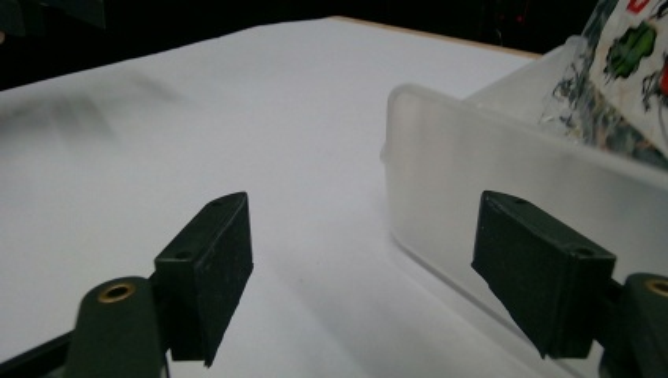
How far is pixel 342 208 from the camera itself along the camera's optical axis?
0.209m

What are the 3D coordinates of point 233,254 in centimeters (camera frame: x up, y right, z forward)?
(-1.6, -2.4, 8.3)

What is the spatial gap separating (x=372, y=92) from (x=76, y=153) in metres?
0.269

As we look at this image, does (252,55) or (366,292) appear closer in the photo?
(366,292)

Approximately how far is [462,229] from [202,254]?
9.8cm

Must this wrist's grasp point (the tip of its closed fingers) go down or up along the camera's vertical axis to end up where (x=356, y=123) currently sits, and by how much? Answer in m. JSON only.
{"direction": "up", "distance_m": 0.062}

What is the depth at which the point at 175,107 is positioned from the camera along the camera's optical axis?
1.126ft

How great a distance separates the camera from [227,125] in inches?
12.11

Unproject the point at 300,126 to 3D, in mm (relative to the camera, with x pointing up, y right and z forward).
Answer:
(53, -29, 295)

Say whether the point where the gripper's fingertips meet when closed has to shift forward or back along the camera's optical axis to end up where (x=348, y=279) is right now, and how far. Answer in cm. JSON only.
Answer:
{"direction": "forward", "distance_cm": 5.6}

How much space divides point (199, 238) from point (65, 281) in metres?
0.160

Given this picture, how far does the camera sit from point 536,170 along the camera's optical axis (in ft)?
0.307

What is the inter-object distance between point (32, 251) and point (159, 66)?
325 millimetres

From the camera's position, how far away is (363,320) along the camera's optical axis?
0.492 ft

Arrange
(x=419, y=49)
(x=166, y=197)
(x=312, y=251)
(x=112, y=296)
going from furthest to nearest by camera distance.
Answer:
(x=419, y=49), (x=166, y=197), (x=312, y=251), (x=112, y=296)

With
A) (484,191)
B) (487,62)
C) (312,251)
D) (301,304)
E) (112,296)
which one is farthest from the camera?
(487,62)

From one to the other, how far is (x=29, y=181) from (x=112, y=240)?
117mm

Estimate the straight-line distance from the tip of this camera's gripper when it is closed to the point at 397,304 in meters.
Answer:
0.066

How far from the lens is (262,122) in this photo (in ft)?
1.007

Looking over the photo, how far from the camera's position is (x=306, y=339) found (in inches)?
5.71

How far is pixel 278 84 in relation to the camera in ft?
1.235

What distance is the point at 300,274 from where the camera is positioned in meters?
0.172

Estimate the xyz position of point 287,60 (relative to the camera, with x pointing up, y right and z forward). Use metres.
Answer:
(0.164, -0.059, 0.438)

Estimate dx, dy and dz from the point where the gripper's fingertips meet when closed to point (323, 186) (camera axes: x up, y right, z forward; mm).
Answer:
(8, -15, 115)

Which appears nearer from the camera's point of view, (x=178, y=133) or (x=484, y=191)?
(x=484, y=191)

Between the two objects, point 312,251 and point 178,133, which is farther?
point 178,133

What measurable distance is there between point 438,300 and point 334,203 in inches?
3.35
